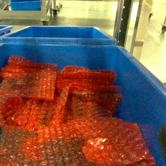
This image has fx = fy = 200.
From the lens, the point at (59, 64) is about 56.7 cm away.
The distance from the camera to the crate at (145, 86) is 32.2 cm.
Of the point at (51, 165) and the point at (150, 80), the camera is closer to the point at (51, 165).
